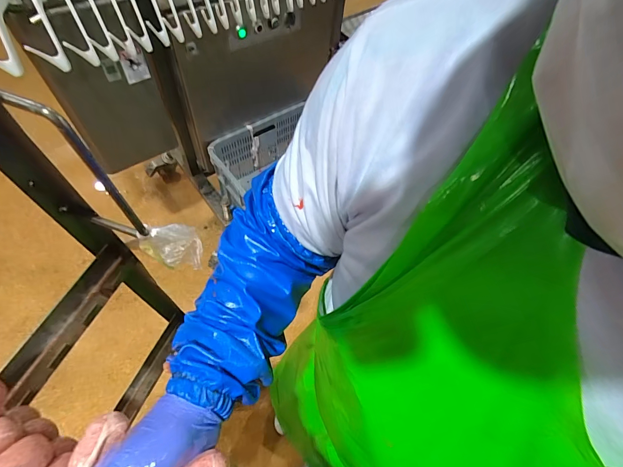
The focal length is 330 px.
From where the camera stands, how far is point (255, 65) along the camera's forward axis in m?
1.157

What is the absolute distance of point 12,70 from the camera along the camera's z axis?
2.043 feet

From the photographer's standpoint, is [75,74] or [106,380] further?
[106,380]

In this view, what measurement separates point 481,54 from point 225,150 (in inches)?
46.77

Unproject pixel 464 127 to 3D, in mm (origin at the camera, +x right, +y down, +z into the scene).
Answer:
(77, -53, 165)

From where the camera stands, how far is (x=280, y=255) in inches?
13.79

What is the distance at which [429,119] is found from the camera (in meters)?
0.176

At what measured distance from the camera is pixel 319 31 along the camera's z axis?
1211mm

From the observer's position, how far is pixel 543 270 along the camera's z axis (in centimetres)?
16.2

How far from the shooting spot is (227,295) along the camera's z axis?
338mm

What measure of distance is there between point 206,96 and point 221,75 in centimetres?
9.6

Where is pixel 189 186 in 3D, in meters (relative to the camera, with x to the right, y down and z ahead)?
(-0.621, -0.240, 1.676)

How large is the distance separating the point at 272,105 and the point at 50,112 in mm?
1261

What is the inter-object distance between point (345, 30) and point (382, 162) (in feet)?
4.932

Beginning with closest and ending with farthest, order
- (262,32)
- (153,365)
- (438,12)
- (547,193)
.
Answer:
(547,193) < (438,12) < (153,365) < (262,32)

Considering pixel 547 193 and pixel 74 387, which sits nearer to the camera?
pixel 547 193

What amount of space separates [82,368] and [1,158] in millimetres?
1153

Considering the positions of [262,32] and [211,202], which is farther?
[211,202]

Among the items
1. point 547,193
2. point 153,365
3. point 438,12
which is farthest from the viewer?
point 153,365

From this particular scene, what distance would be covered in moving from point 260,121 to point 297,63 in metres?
0.268

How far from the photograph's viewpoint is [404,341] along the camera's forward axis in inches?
8.57

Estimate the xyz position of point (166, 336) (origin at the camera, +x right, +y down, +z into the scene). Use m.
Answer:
(-0.335, 0.238, 0.760)

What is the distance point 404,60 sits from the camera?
18.2 cm
